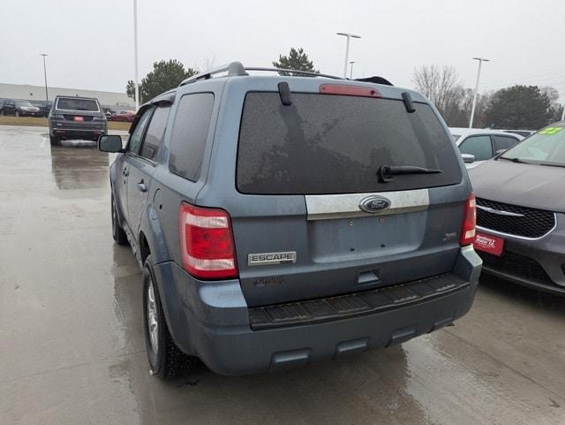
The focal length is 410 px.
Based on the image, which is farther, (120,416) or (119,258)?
(119,258)

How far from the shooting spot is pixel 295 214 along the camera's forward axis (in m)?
1.95

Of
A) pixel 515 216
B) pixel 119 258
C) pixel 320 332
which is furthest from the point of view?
pixel 119 258

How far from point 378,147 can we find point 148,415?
1949 mm

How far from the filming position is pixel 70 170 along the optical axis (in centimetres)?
1020

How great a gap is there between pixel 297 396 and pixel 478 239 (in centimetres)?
250

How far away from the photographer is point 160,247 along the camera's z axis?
7.56ft

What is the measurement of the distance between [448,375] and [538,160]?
3.07m

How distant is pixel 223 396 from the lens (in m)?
2.47

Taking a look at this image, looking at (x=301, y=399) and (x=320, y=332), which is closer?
(x=320, y=332)

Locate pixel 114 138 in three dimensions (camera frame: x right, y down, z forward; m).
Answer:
(-1.68, -0.74, 4.11)

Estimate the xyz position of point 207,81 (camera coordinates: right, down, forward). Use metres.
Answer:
(-0.42, -0.74, 2.33)

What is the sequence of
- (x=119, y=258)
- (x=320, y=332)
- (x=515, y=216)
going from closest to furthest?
(x=320, y=332), (x=515, y=216), (x=119, y=258)

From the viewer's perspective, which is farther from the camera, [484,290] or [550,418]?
[484,290]

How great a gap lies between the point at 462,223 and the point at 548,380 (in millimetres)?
1274

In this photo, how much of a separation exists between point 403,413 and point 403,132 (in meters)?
1.62

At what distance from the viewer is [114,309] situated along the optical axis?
137 inches

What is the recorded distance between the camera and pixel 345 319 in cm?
201

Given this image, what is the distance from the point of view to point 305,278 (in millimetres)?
2016

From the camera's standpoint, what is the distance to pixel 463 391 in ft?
8.52

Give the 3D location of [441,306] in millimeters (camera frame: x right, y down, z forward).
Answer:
(897, 527, 2316)

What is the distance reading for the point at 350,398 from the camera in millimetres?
2490

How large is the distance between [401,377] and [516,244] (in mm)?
1810
